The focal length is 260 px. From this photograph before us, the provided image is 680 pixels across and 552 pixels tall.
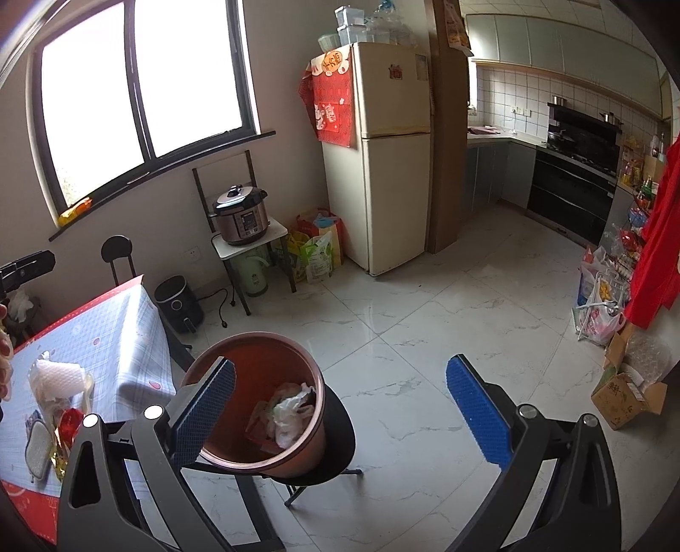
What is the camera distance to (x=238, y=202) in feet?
3.750

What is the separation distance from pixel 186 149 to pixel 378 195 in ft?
3.931

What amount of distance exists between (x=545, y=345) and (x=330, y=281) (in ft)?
4.507

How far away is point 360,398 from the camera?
1.048m

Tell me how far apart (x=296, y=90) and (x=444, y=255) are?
1521 millimetres

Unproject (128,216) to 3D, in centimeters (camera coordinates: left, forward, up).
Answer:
(120.8, 111.7, 38.4)

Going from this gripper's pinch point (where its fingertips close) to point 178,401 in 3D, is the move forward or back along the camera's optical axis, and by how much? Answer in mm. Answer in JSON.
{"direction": "back", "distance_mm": 55}

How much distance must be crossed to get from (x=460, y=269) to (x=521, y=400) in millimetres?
991

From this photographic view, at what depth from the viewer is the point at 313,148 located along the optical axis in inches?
62.34

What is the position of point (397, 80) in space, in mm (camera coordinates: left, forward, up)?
(-290, 977, 994)

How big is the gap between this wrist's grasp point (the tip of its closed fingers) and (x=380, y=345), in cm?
117.8

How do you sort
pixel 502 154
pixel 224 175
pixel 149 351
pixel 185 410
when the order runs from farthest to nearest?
pixel 502 154 > pixel 224 175 > pixel 149 351 > pixel 185 410

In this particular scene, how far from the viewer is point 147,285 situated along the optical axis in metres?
1.390

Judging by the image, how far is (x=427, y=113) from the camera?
1.180m

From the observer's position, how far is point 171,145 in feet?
3.937

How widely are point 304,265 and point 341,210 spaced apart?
1.371 feet

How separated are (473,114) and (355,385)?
10.570 ft

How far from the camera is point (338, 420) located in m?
0.547

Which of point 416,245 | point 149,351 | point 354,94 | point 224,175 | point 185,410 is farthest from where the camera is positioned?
point 416,245

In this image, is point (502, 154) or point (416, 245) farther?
point (502, 154)

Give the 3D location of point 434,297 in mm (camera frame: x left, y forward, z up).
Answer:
(-567, 1476, -84)

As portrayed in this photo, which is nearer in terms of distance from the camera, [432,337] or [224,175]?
[432,337]

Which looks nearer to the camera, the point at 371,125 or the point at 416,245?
the point at 371,125

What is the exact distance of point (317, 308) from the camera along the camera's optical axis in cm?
150.0

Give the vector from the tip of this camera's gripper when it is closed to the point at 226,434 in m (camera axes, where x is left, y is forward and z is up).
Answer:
(0.221, 0.289, -0.261)

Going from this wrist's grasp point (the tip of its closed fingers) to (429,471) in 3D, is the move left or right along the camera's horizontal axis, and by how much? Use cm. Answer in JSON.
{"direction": "right", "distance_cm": 34.0}

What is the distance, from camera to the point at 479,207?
2231mm
